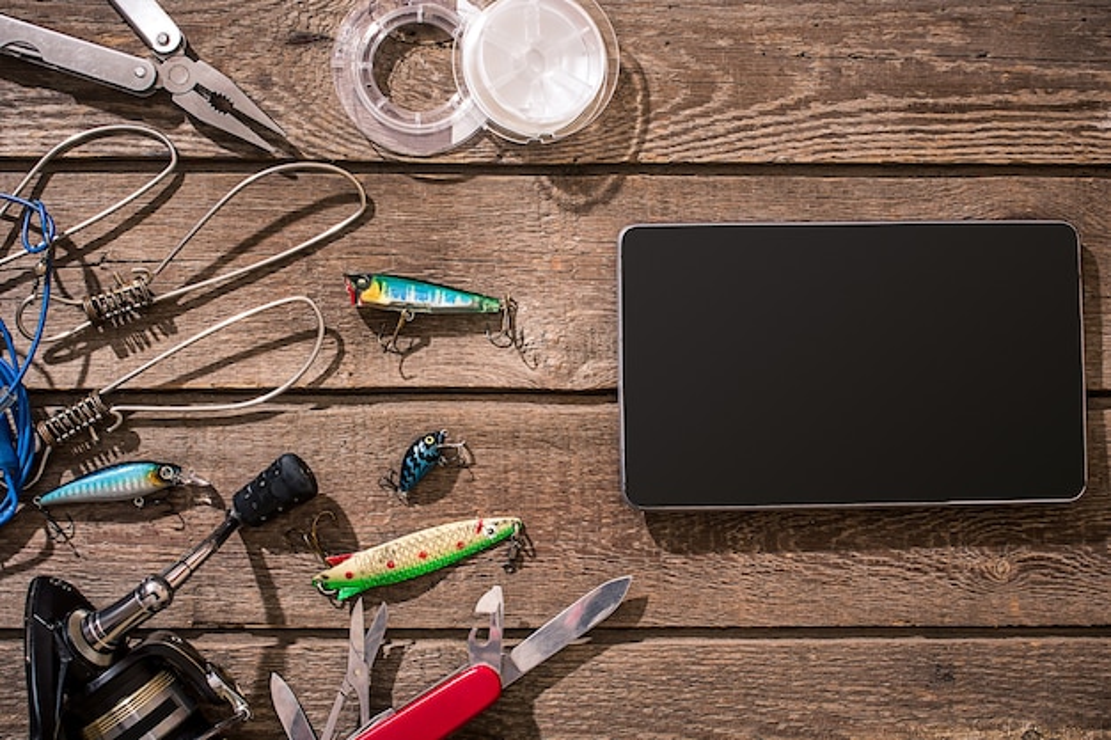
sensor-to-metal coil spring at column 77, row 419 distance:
758 millimeters
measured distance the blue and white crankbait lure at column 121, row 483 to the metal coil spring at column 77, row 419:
34 millimeters
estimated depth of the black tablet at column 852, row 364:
761 millimeters
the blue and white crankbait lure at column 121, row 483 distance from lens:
751 millimeters
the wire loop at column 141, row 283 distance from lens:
763 millimeters
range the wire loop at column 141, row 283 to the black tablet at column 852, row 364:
306 millimeters
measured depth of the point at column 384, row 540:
769 millimeters
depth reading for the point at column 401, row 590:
767 millimeters
